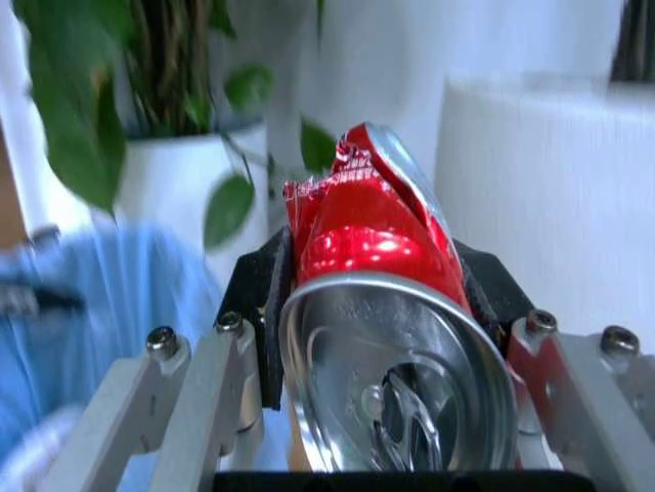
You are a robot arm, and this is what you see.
Q: Work out how far the point at (236,227) is from the camera's viewpoint.
A: 44.4cm
Q: I'd like the distance from the camera to the point at (570,55).
A: 57.4cm
Q: What's farther from the viewpoint: the point at (323,144) or the point at (41,336)?
A: The point at (323,144)
